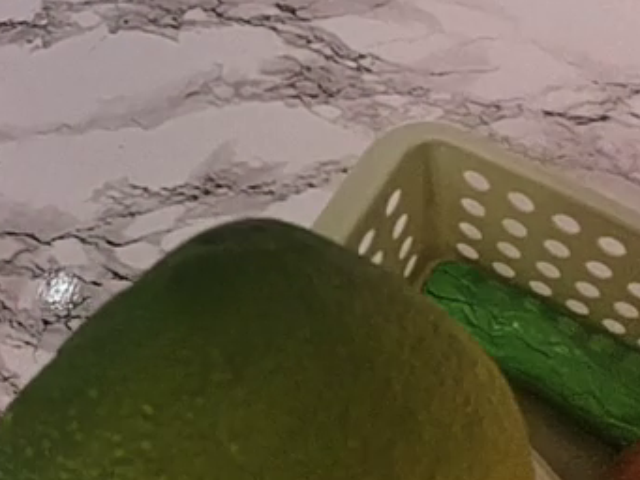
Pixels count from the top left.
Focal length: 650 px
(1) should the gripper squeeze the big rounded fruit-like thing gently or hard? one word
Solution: Gently
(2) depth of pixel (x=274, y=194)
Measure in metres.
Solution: Approximately 0.279 metres.
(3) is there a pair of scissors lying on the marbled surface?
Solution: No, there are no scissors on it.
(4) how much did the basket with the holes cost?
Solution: I can't tell the basket's price from a photo.
